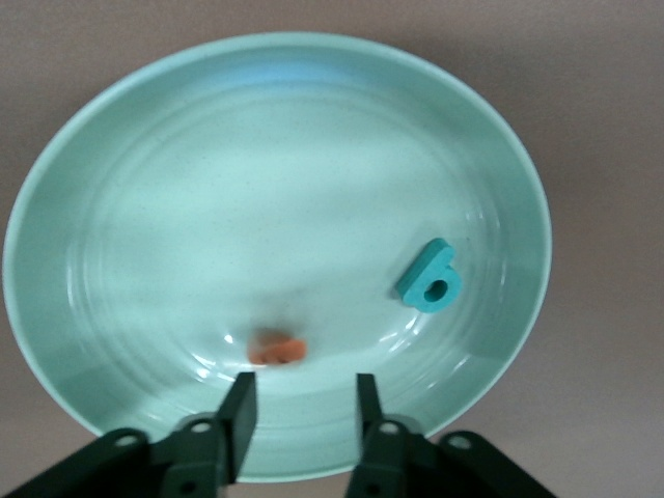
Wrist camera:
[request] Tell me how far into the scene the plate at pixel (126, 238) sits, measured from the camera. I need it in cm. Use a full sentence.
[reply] Along the camera's viewing axis, the plate at pixel (126, 238) is 14.5 centimeters out.
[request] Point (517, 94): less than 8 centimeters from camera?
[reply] No.
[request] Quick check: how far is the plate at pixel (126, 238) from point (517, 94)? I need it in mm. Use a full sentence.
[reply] Point (517, 94) lies at a distance from the plate at pixel (126, 238) of about 153 millimeters.
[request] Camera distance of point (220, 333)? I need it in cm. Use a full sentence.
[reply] Point (220, 333) has a depth from the camera of 17.5 centimeters.
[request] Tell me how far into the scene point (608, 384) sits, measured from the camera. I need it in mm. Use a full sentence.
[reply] Point (608, 384) appears at a camera distance of 246 millimeters.
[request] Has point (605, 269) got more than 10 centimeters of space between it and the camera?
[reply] Yes.
